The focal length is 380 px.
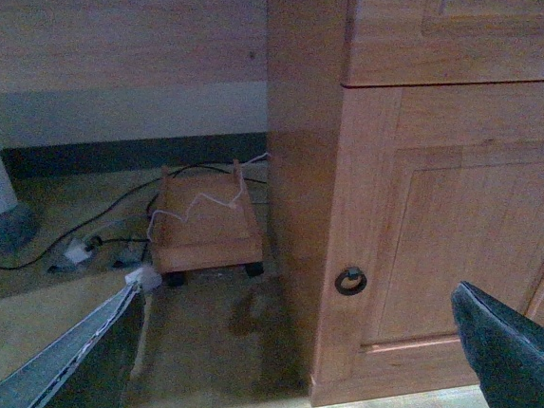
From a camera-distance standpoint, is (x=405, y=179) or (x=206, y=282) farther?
(x=206, y=282)

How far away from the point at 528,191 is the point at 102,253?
1082mm

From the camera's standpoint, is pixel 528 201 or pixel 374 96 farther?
pixel 528 201

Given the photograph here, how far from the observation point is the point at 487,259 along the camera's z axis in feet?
1.657

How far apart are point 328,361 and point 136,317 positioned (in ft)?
1.749

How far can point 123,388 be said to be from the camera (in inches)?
3.51

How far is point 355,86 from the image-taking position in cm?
35.4

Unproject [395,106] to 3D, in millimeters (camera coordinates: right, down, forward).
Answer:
(119, -94, 369)

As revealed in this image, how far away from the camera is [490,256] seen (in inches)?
19.78

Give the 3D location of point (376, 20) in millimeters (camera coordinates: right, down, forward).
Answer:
(89, -157, 326)

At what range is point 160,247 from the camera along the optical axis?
94.2cm

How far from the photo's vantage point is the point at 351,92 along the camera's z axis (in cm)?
35.6

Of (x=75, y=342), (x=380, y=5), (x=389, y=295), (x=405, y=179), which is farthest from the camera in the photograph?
(x=389, y=295)

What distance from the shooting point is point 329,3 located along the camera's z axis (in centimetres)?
36.3

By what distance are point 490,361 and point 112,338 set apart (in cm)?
8.6

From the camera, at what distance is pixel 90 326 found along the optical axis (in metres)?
0.079

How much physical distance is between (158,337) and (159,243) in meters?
0.266
